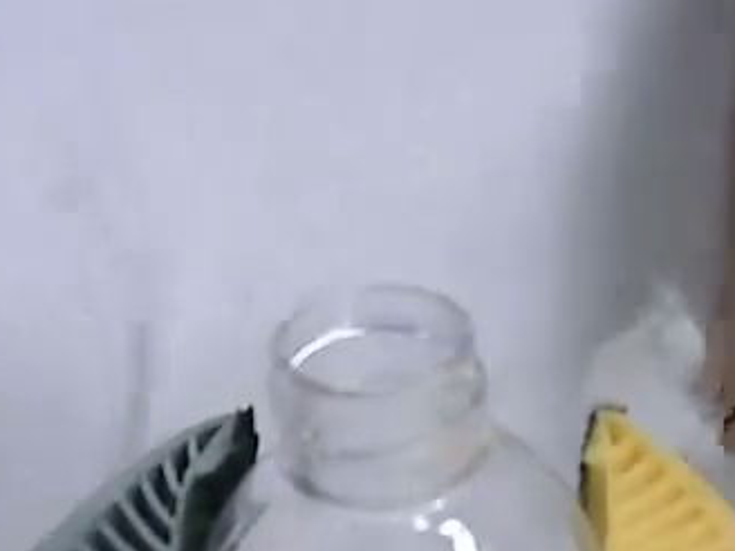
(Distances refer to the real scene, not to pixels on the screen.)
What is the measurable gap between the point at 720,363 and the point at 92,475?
0.484 ft

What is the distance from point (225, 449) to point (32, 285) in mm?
165

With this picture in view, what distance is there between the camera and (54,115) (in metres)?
0.29

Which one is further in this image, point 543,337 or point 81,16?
point 81,16

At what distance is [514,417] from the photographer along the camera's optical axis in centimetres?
23.1

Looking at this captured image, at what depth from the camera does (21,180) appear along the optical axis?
11.14 inches

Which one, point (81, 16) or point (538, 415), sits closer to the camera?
point (538, 415)

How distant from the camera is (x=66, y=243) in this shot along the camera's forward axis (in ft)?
0.89

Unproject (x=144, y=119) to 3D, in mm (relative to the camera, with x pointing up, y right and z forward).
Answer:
(44, -63, 286)

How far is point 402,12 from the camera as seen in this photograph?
295 mm

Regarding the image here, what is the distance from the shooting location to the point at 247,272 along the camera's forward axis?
25.6 centimetres

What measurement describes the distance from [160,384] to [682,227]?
13.4 centimetres

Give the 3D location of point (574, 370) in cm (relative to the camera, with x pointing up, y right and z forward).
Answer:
(-2.2, 4.8, 23.5)

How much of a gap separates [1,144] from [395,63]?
0.377 feet

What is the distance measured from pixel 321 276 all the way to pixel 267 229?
21mm

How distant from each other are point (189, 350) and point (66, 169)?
72 millimetres

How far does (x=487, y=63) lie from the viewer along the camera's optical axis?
0.28 meters

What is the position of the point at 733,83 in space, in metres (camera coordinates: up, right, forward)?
(0.051, 0.097, 0.268)

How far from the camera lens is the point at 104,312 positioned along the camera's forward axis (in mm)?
256

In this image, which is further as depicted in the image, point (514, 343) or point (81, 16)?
point (81, 16)

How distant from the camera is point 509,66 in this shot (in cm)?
28.1
